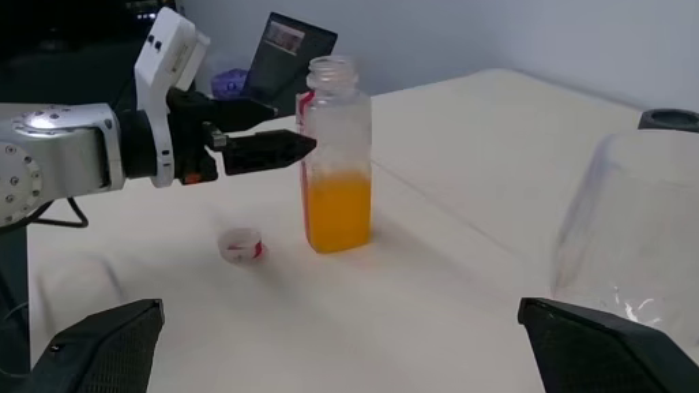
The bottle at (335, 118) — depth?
40 cm.
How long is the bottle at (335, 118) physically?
That's around 16 cm.
